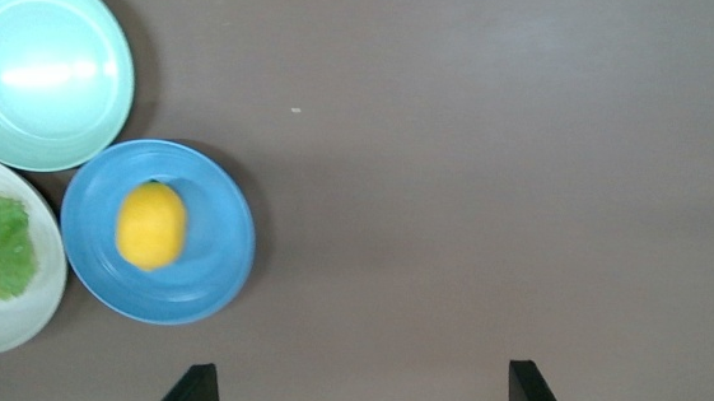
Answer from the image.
1. At which pixel can you see a blue plate, and how far away, in millimeters?
column 214, row 248, 521 millimetres
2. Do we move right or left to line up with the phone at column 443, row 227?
Not in this picture
3. Point to the lemon.
column 152, row 224
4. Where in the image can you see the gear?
Not in view
